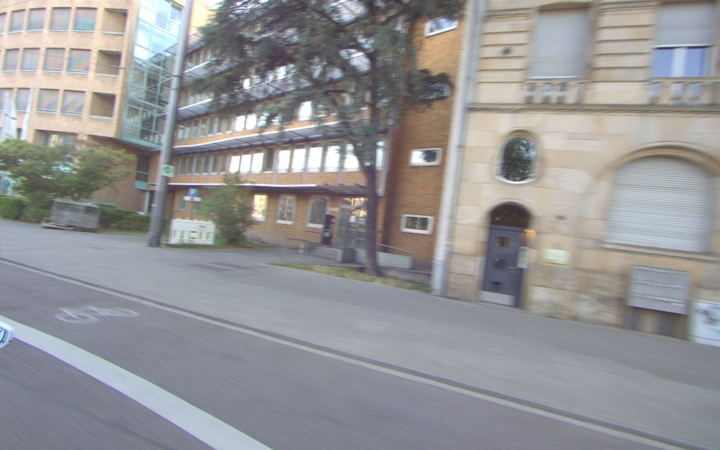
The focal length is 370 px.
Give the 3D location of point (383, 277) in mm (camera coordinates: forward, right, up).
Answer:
(13431, 785, -1487)

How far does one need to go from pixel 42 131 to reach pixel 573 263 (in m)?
42.1

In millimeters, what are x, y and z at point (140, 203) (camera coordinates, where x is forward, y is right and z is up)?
(38402, -23012, 3205)

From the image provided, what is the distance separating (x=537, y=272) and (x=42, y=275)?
11.1 m

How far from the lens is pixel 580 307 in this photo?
9.78 metres

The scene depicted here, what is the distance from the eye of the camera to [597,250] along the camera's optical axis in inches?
384

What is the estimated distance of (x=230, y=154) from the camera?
28.0 metres

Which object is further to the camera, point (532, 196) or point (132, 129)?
point (132, 129)

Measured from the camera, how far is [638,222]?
9738 millimetres

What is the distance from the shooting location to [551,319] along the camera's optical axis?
9502mm

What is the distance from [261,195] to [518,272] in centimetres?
2035

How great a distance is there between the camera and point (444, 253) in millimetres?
10993

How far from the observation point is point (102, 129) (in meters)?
31.2

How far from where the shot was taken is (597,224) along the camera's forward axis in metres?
9.82

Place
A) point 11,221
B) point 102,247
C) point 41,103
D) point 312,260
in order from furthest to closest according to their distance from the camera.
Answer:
point 41,103 > point 11,221 > point 312,260 > point 102,247

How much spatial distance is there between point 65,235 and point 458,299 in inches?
566

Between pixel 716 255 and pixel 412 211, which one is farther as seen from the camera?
pixel 412 211

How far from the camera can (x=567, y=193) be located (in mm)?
9896

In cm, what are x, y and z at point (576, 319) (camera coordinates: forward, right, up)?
(980, 568, -215)

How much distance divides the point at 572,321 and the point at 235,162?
25.1 meters

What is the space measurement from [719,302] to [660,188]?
9.62 feet

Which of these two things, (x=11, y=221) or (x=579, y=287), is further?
(x=11, y=221)

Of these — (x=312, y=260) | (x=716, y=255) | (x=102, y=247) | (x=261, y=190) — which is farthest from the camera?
(x=261, y=190)
